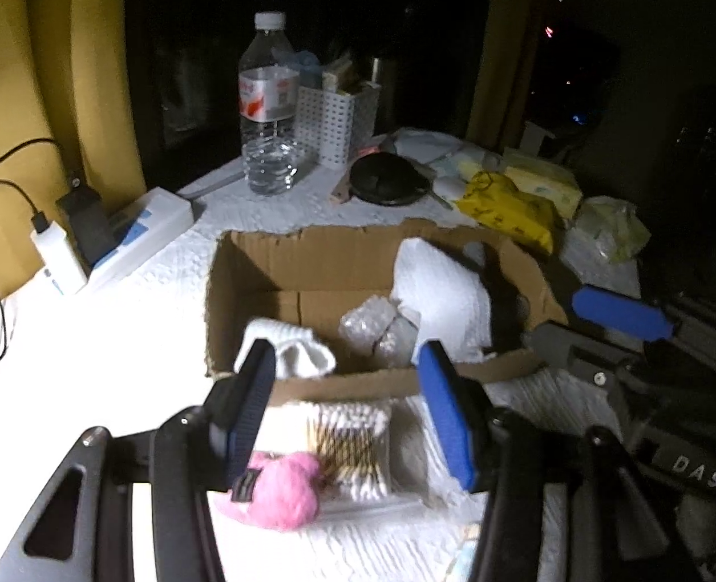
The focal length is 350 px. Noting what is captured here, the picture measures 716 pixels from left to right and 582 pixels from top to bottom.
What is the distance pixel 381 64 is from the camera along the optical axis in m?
0.47

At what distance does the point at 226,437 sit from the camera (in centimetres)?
7.3

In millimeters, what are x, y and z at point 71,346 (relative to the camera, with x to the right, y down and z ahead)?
(-252, 56, 231)

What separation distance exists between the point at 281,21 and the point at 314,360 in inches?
12.93

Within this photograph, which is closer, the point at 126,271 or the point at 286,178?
the point at 126,271

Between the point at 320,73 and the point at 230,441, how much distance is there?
448 millimetres

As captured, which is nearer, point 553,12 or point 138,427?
point 138,427

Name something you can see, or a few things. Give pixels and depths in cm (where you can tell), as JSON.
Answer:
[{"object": "pink fluffy toy", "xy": [284, 486], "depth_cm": 16.1}, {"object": "water bottle", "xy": [270, 104]}, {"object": "rolled white sock", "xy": [290, 344], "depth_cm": 17.8}, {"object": "open cardboard box", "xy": [290, 258], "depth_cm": 28.9}, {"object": "white quilted cloth", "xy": [438, 292], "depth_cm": 25.6}]

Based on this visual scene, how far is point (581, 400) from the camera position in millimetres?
274

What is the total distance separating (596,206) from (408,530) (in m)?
0.49

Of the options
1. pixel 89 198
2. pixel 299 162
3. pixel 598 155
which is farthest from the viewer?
pixel 598 155

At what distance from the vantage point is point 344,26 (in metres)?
0.49

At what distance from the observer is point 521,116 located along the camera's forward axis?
0.84 m

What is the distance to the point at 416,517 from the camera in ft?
0.66

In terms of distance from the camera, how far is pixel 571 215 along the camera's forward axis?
43.2 cm

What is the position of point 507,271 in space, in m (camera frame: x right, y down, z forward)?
(0.145, -0.017, 0.317)

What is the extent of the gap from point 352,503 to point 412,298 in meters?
0.15

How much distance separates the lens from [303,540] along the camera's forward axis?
180 millimetres
